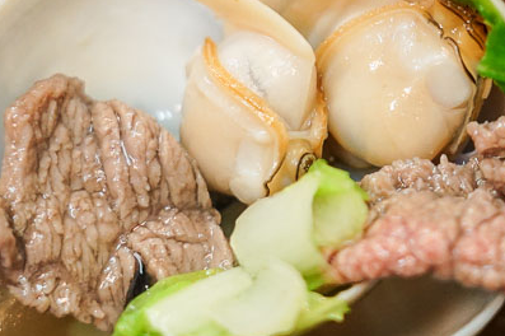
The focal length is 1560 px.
**Is the green vegetable piece at <210, 303> farther from the camera than the cooked clam at <144, 64>, or is it the other way around?**
the cooked clam

**camera to the green basil leaf at <501, 45> distance pls
[inches]**
6.5 inches

**Less than 4.2 inches from the camera: is that where the point at <500, 164> is?**
no

**In this picture, how far from the camera is the point at <253, 102>? [inches]**
6.6 inches

**Depth to the point at <244, 112>, please. [inches]**
6.6 inches

